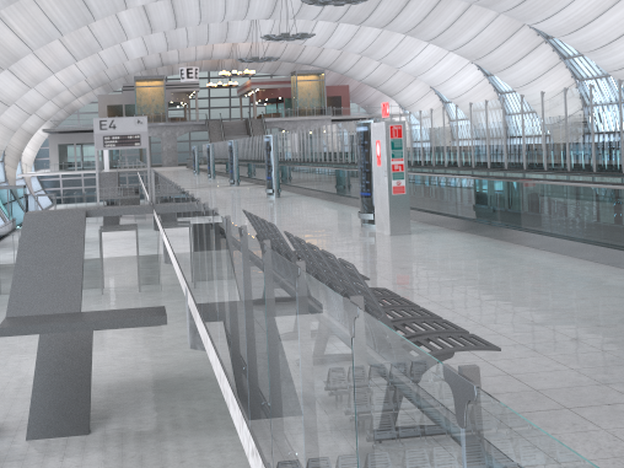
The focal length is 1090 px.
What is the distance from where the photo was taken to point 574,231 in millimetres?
13270

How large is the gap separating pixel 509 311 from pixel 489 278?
2.25m

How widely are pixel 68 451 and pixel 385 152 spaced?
11.5 m

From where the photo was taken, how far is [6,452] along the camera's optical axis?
2471cm

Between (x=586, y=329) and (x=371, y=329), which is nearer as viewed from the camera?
(x=371, y=329)

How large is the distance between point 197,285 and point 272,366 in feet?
18.4

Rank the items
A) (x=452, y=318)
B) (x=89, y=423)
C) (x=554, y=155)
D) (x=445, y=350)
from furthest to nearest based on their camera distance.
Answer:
(x=89, y=423) > (x=554, y=155) > (x=452, y=318) > (x=445, y=350)

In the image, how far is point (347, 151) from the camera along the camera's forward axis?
3463 cm

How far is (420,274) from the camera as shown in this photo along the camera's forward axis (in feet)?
39.8

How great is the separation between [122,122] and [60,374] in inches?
305

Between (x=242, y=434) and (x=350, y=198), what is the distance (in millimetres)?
19935

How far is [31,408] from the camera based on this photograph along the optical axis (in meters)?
26.9

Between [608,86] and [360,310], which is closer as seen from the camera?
[360,310]

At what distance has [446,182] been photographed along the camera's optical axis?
18.5 metres

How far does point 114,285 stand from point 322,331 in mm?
52442

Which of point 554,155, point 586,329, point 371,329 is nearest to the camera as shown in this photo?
point 371,329

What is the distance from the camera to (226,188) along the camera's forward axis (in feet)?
139

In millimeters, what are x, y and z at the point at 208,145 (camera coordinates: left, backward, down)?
(5507, -57672, -4699)

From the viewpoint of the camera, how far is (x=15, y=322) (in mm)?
24284

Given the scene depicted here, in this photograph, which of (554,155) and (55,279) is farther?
(55,279)

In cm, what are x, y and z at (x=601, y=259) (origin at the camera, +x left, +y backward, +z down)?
(-326, -1231, 29)

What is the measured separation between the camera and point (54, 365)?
28.7 m

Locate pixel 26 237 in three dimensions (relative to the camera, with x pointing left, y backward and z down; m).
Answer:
(7.52, -28.90, 0.08)
